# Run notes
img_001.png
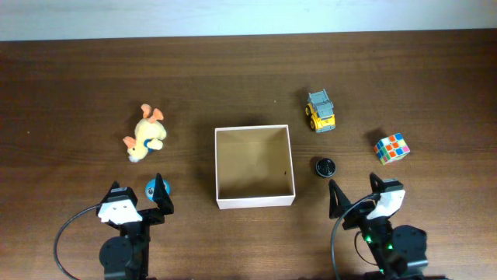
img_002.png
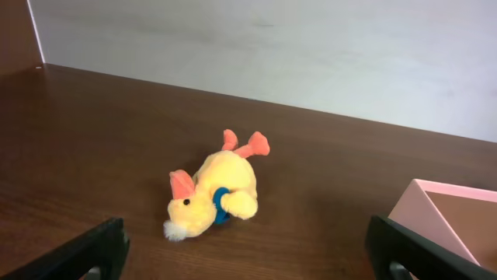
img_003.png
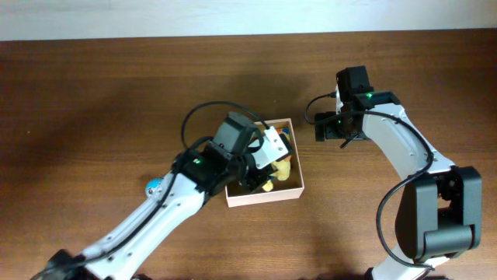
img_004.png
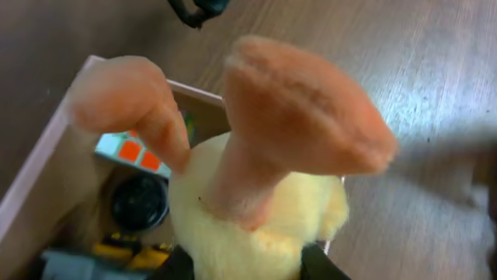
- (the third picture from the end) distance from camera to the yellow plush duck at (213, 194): 27.0cm.
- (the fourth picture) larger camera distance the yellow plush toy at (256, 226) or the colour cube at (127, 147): The colour cube.
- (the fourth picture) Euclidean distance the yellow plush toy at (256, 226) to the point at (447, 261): 26.9cm.
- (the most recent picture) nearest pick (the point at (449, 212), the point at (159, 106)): The point at (159, 106).
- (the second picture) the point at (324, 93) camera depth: 60.0cm.
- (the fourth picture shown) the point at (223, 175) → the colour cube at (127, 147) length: 15.9cm.
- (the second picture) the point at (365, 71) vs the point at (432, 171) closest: The point at (432, 171).
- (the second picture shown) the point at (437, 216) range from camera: 21.7cm.
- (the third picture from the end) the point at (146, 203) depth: 30.1cm.
